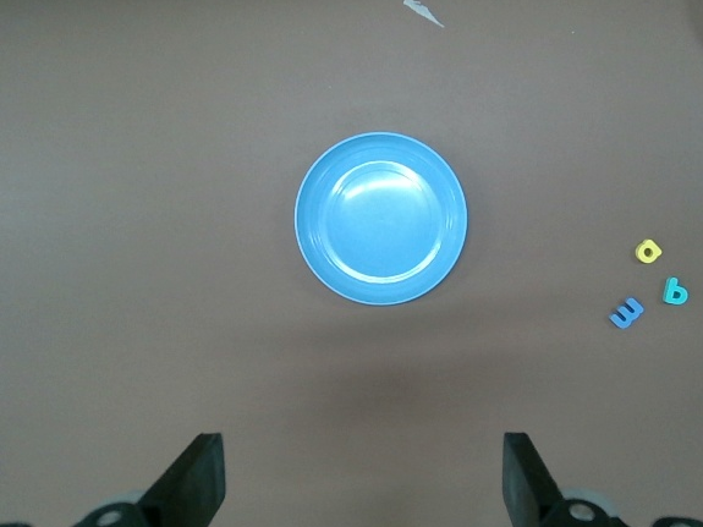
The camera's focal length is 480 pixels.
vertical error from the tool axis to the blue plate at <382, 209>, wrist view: up 3.6 inches
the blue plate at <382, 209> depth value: 21.9 inches
